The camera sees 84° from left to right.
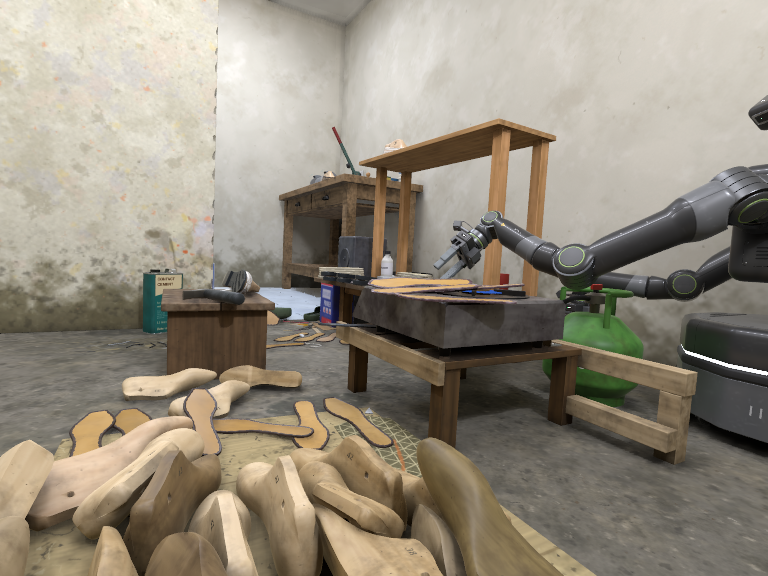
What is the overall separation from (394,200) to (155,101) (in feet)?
5.284

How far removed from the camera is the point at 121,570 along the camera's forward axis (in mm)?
404

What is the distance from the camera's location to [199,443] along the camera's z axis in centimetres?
73.4

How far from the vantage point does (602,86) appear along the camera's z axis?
188.4 cm

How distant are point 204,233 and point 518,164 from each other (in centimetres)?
162.6

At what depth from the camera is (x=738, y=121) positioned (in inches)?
57.25

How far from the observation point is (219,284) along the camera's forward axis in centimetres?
390.0

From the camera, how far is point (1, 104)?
1.565 m

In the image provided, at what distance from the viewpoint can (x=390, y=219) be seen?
347.3 cm

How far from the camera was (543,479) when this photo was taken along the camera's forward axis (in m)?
0.744

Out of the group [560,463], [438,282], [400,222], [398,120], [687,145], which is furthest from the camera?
[398,120]

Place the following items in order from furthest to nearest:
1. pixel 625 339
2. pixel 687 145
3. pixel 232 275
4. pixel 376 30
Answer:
pixel 376 30, pixel 687 145, pixel 232 275, pixel 625 339

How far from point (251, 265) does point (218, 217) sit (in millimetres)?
516

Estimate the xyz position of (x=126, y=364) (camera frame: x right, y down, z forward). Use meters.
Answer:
(-0.783, 0.233, 1.306)

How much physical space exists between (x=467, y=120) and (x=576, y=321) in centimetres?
186.6

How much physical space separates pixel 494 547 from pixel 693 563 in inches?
12.92

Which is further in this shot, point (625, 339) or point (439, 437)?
point (625, 339)

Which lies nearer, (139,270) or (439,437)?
(439,437)

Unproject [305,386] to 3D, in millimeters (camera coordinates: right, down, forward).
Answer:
(-216, 271, 1184)

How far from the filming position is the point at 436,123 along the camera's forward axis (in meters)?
2.941

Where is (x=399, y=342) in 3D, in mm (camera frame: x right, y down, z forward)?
(35, 121, 957)

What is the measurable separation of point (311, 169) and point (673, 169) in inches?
127.57
